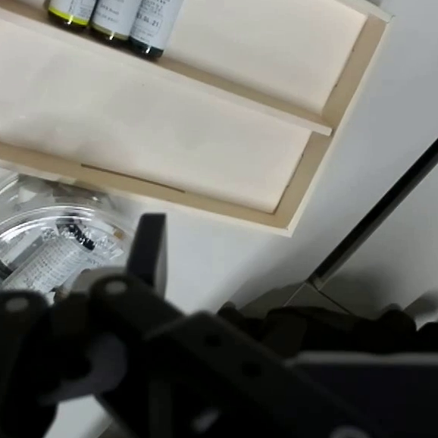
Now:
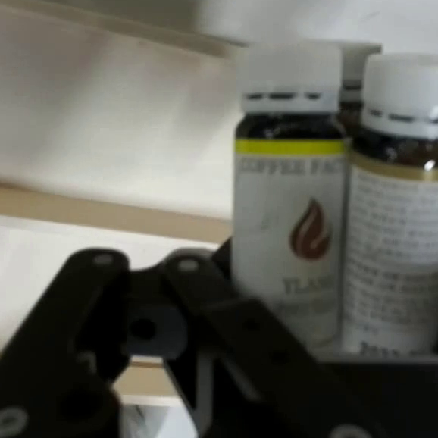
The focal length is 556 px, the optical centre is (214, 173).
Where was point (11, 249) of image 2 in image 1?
[44, 62]
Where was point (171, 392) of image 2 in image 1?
moved
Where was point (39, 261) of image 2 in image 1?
[63, 76]
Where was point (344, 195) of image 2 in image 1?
moved
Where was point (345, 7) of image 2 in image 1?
out of view
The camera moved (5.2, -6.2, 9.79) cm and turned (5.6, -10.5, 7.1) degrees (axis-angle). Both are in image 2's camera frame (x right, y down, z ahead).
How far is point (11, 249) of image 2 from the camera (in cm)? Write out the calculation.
Match in image 1: (44, 62)
Lens distortion: small
Corrected for the turn = (44, 62) rotated by (-5.6, 10.5, -7.1) degrees = (144, 135)
Disparity in x = 144 - 11 = 133 px
Pixels from centre = 144 - 214 = -70 px
Depth = (focal length * move right - pixels from centre * move ahead) / disparity = (556 * 5.2 - (-70) * 9.79) / 133 = (2891.2 - (-685.3)) / 133 = 3576.5 / 133 = 26.9 cm
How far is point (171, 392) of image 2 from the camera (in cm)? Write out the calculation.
Match in image 1: it moved, so can't triangulate
Depth ~ 11.5 cm
